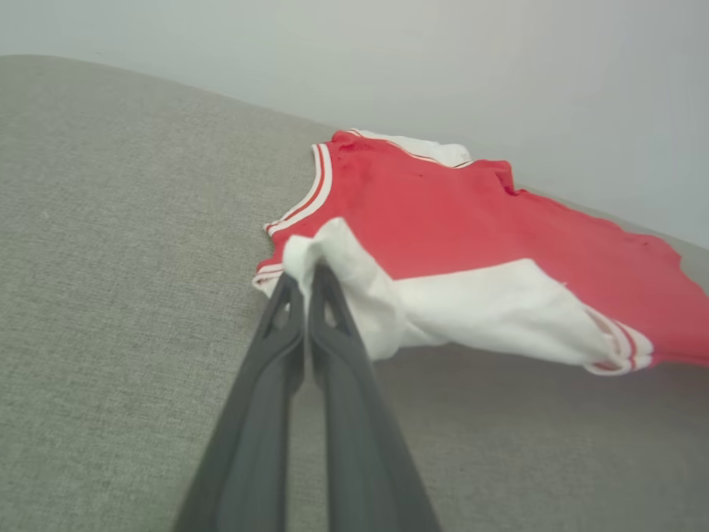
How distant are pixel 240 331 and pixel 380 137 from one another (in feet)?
0.977

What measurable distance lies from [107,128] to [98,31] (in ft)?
1.223

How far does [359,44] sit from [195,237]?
44.1 centimetres

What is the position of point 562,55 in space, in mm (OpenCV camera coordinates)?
(302, -305, 551)

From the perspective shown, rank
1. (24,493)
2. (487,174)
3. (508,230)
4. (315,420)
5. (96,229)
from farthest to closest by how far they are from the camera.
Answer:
(487,174) > (508,230) > (96,229) > (315,420) > (24,493)

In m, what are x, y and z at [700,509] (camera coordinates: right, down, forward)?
(0.207, 0.146, 0.234)

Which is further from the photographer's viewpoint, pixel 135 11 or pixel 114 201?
pixel 135 11

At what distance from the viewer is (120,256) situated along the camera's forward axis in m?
0.208

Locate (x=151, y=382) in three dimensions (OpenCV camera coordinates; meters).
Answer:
(-0.095, 0.055, 0.171)

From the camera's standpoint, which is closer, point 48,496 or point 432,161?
point 48,496

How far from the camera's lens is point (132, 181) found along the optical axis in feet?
0.833

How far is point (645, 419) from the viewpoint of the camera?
0.857 feet

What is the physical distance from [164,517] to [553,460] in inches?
7.91

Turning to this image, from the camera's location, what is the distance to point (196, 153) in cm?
30.1

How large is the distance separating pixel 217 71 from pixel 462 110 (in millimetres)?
392

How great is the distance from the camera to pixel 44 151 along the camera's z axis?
249mm

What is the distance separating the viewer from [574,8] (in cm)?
51.0

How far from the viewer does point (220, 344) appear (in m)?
0.194

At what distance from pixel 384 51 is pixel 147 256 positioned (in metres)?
0.481

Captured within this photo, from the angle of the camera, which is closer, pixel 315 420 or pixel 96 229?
pixel 315 420

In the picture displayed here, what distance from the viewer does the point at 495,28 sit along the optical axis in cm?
52.6

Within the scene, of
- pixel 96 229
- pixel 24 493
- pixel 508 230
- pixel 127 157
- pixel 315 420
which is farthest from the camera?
pixel 508 230

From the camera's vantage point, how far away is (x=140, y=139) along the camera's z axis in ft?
0.960
